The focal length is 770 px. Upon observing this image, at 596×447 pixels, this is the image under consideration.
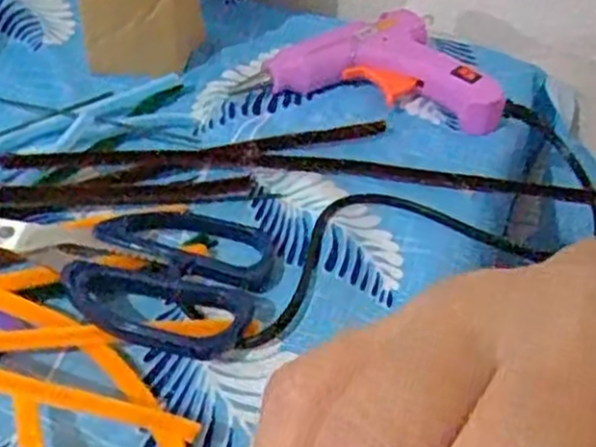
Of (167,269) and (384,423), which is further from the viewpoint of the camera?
(167,269)

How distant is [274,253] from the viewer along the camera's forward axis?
0.34 m

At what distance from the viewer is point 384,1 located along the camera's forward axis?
51.7cm

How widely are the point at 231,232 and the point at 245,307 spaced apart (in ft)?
0.15

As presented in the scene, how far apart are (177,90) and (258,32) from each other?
0.09 meters

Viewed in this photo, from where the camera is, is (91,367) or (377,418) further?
(91,367)

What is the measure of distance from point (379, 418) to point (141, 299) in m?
0.21

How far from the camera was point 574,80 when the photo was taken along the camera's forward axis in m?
0.48

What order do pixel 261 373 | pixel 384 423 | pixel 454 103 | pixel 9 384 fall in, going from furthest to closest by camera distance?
1. pixel 454 103
2. pixel 261 373
3. pixel 9 384
4. pixel 384 423

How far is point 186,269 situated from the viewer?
316 millimetres

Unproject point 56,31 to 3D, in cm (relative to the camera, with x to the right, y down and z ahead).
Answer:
(-15.3, -12.2, 48.6)

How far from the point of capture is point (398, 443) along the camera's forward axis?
0.360 ft

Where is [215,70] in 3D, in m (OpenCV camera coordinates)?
(-0.049, -0.091, 0.452)

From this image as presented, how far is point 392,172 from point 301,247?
0.217 feet

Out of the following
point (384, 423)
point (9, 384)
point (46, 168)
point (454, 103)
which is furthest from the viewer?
point (454, 103)

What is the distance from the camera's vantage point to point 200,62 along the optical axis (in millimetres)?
458

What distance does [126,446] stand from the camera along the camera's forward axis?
0.27m

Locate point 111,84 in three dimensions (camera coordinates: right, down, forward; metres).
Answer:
(-0.105, -0.079, 0.433)

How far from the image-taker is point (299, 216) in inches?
13.90

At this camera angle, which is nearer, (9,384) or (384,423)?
(384,423)

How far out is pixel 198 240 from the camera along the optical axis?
340 mm

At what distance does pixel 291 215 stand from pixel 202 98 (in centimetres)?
11.0

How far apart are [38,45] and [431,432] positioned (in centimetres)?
41.8
